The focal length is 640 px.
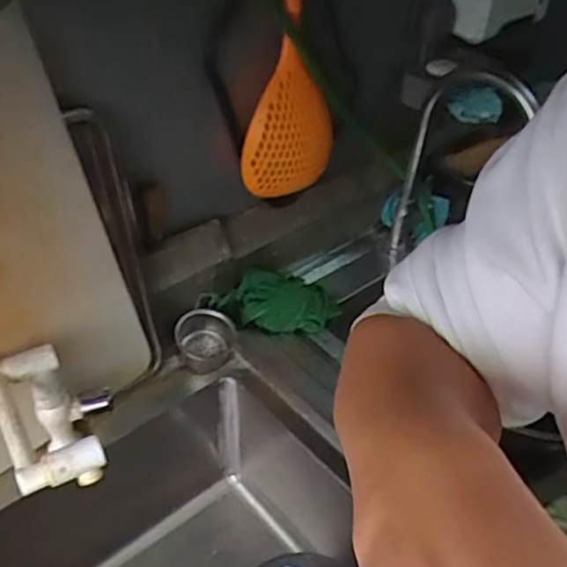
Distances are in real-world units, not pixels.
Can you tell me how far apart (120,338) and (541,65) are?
81.6cm

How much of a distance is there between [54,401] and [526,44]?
88.5cm

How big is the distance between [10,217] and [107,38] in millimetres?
195

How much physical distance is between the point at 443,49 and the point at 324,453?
61.9 cm

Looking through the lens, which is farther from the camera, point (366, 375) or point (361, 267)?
point (361, 267)

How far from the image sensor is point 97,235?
63.5 cm

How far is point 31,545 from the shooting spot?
798mm

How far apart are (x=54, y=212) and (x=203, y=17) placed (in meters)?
0.241

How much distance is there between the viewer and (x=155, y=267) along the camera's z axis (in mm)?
782

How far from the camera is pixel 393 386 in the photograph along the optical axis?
0.302m

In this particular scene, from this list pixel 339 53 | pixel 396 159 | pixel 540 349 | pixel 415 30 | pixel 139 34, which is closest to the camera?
pixel 540 349

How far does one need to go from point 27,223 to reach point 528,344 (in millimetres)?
466

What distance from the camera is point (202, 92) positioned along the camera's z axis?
77.9 centimetres

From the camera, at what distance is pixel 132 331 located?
764mm

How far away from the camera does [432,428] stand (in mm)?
256

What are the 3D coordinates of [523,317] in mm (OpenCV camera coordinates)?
(113, 16, 306)

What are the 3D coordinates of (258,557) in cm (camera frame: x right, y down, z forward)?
(-3.5, 38.1, 88.4)

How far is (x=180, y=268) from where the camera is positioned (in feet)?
2.657

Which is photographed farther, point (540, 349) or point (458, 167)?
point (458, 167)

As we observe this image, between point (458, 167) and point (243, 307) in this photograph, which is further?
point (458, 167)

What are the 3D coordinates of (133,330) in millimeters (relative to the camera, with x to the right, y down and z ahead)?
(-179, 56, 765)

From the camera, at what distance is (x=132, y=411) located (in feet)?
2.515

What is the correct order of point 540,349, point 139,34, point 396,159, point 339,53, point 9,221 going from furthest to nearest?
point 396,159 > point 339,53 > point 9,221 > point 139,34 > point 540,349
